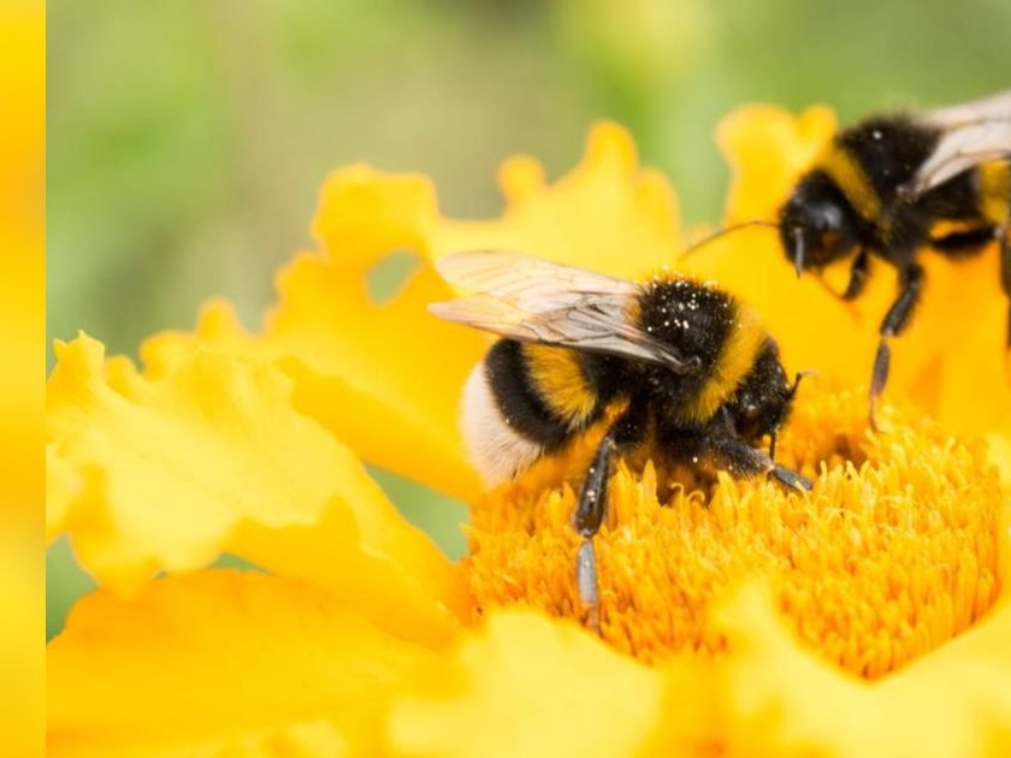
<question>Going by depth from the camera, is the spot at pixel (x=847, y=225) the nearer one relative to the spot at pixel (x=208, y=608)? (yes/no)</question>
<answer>no</answer>
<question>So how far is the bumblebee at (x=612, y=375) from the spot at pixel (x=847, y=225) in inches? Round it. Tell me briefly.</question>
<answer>Close to 1 inch.</answer>
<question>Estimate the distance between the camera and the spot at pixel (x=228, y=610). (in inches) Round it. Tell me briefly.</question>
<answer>About 5 inches from the camera.</answer>
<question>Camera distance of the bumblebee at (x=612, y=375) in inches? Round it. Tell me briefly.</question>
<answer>Approximately 5 inches.</answer>
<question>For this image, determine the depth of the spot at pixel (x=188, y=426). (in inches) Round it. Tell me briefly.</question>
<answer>Depth: 5 inches.</answer>
